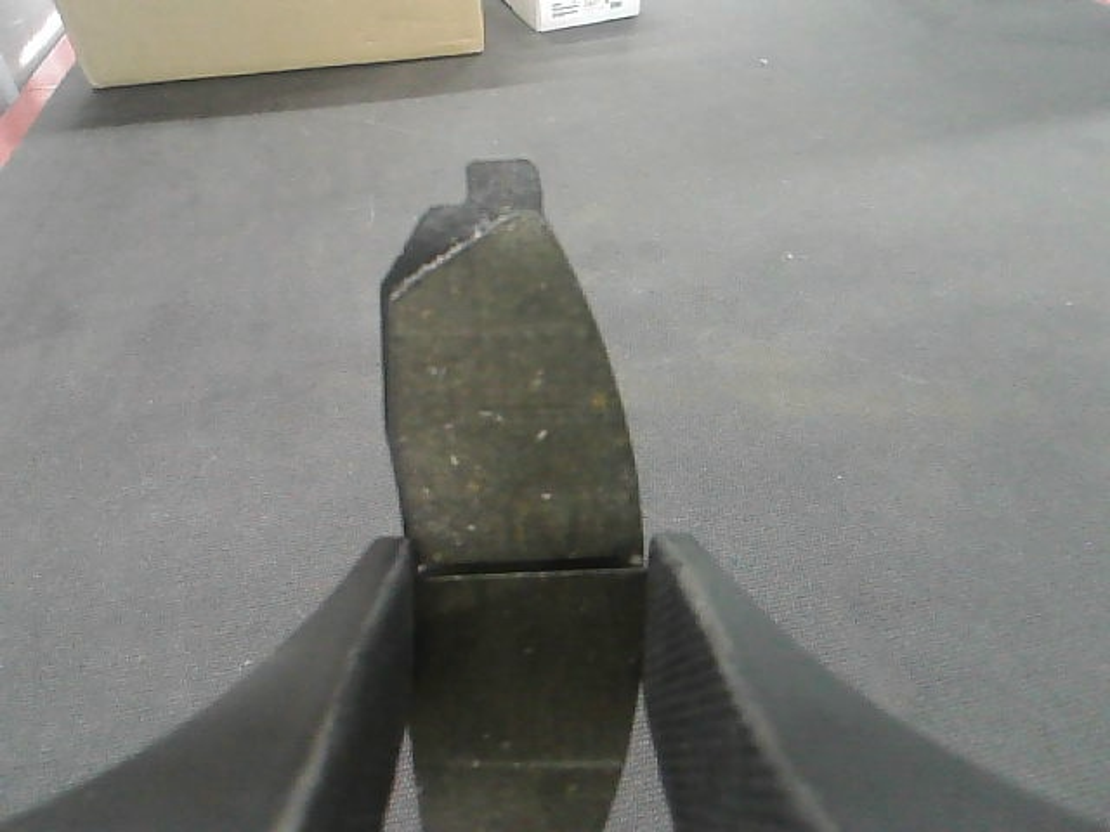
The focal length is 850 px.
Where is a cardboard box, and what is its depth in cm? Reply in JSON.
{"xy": [278, 37], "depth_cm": 98.4}
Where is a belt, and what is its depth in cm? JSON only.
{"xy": [902, 349], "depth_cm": 54.4}
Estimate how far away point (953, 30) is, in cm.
101.3
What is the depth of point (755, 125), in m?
0.826
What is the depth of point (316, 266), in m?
0.665
